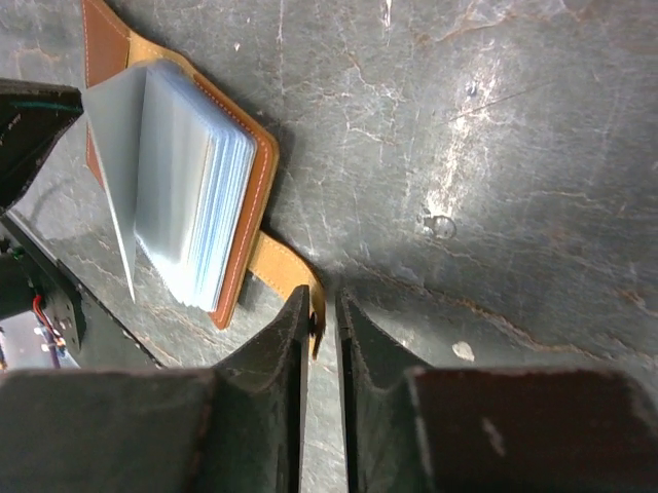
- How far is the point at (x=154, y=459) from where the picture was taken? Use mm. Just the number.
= 30
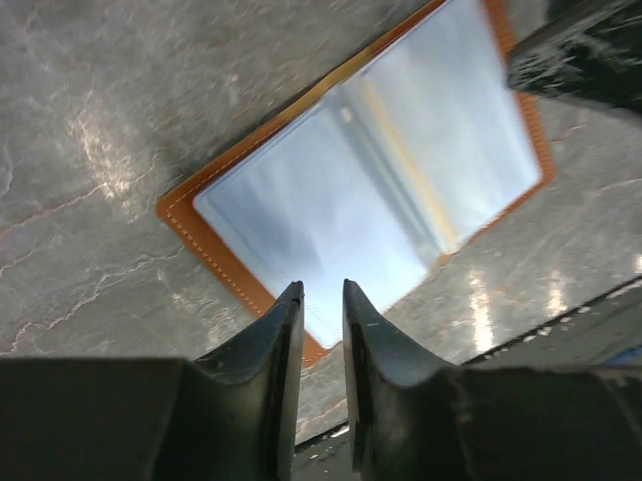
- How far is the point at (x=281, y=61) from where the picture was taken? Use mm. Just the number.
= 143
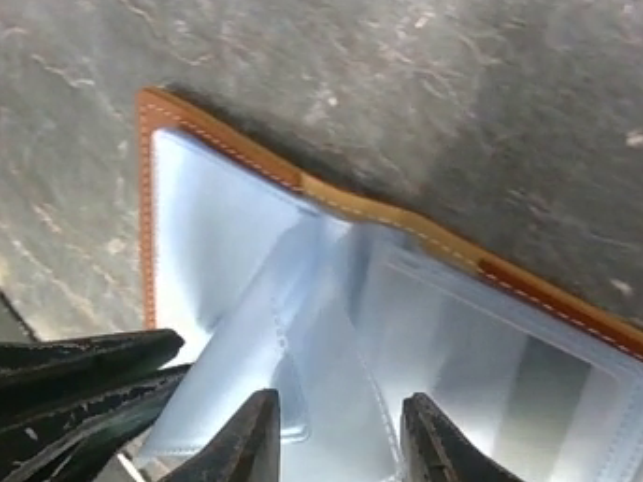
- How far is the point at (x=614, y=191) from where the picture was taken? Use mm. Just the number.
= 123
